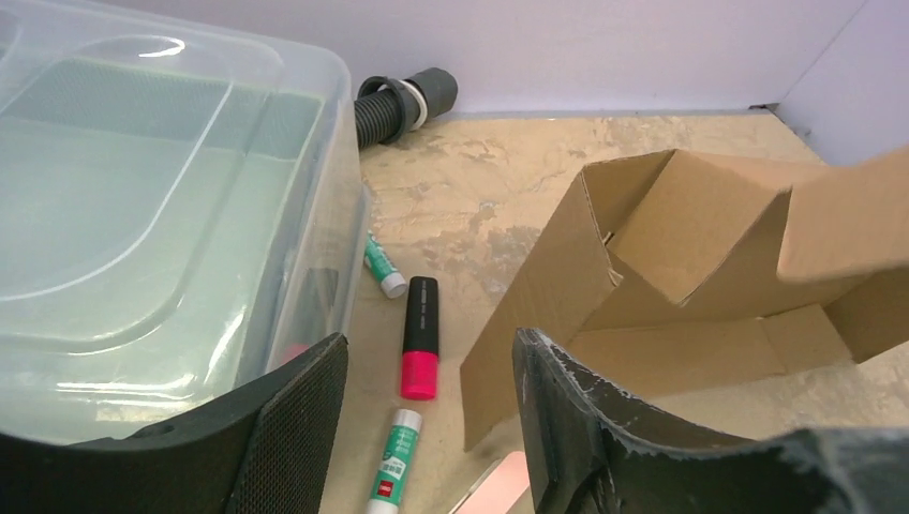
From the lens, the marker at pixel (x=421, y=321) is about 366 mm away.
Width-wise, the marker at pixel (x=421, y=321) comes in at 26 mm.
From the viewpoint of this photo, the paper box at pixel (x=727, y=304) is 381 mm away.
